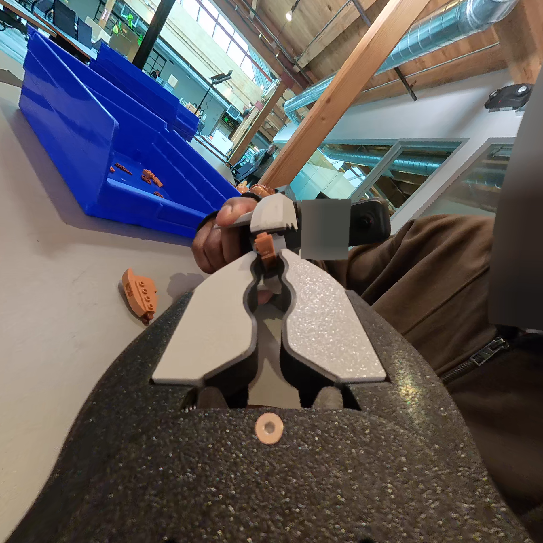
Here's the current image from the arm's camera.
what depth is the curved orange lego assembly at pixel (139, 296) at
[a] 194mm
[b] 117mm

[a]

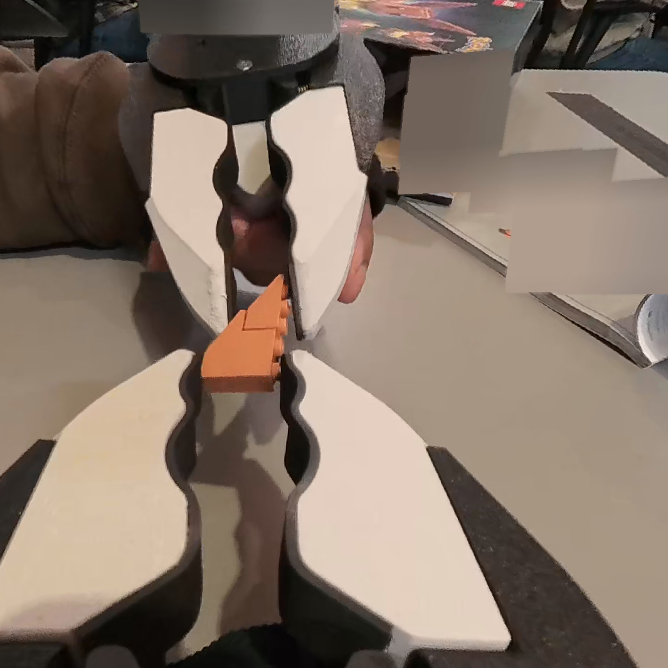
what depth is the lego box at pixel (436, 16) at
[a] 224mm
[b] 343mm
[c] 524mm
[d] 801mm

[c]

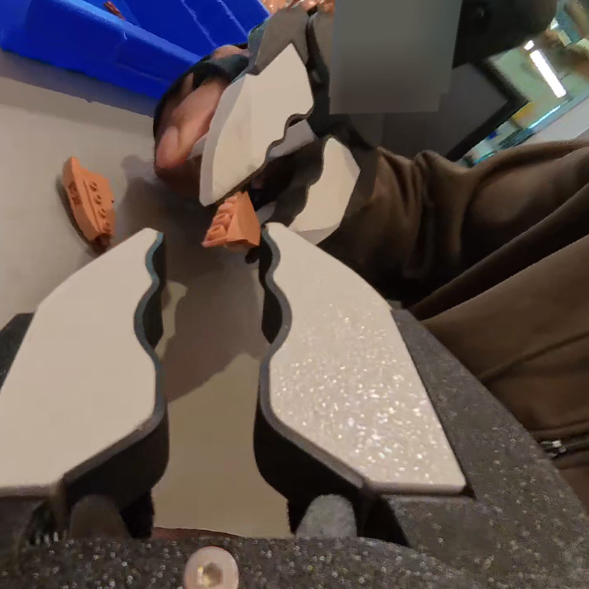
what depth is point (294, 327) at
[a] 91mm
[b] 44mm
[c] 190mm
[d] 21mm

[a]

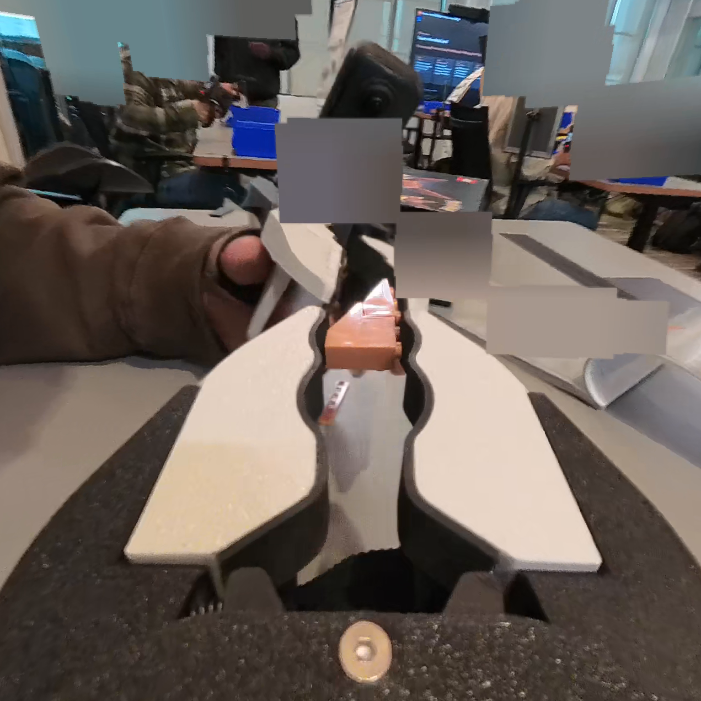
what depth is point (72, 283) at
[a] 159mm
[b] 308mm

[b]

